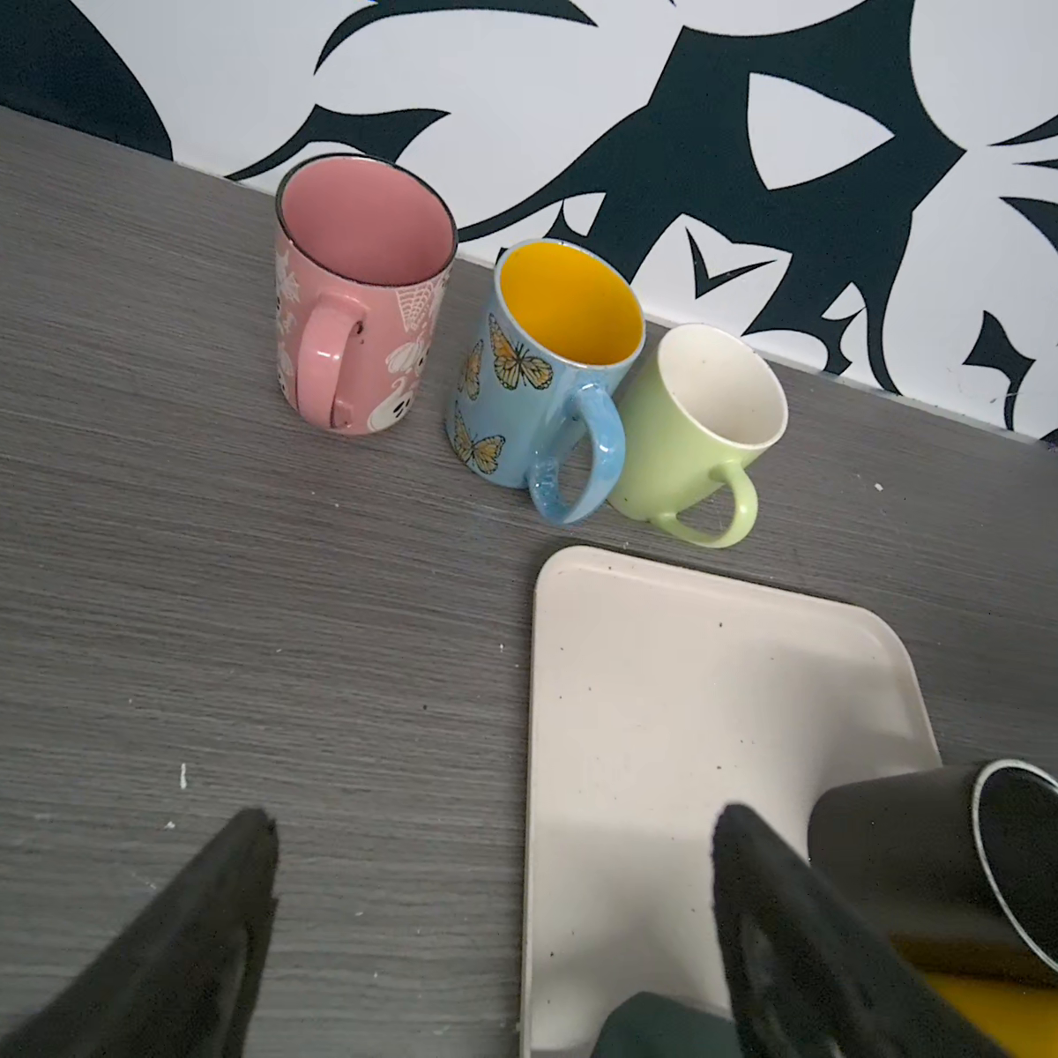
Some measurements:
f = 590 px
1. Next: the blue butterfly mug located at <522, 380> or the green mug located at <704, 380>, which is closer to the camera? Tell me briefly.
The nearer one is the blue butterfly mug.
2. Would a 4 centimeters slot accommodate the pink ghost-print mug located at <369, 236> widthwise? (yes/no)
No
3. Estimate the blue butterfly mug located at <522, 380>'s real width, not how big it looks in the image. [centimetres] Tell me briefly.
I'd put it at 8.1 centimeters.
4. Of the black mug located at <969, 857> and the pink ghost-print mug located at <369, 236>, which sits deeper in the scene? Tell me briefly.
Probably the pink ghost-print mug.
5. Give me the range from the camera to the tray located at <710, 689>. [centimetres] Tell me briefly.
Estimated at 35.6 centimeters.
